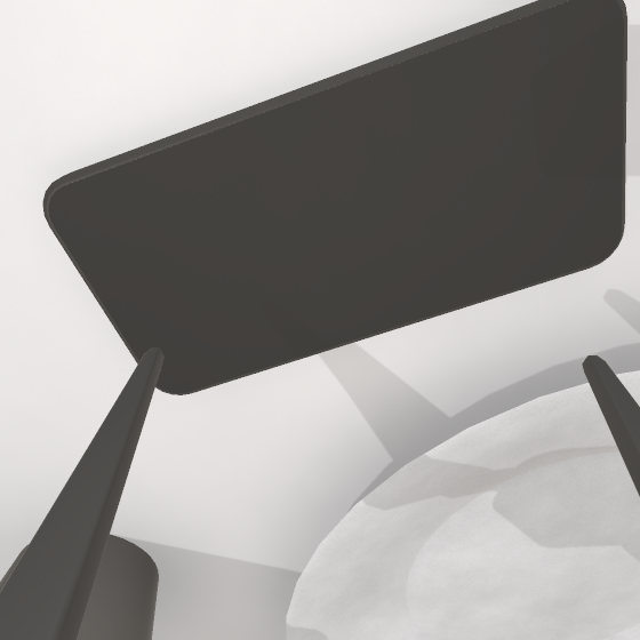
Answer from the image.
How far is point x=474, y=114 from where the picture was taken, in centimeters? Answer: about 11.1 centimeters
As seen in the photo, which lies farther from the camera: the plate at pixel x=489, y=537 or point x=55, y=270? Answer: the plate at pixel x=489, y=537
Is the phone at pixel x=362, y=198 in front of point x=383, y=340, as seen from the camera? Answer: yes
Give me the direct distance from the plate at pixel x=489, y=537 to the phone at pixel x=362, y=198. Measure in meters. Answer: about 0.162 meters
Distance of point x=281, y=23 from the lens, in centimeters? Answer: about 10.6 centimeters
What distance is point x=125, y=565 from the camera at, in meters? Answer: about 0.179 meters
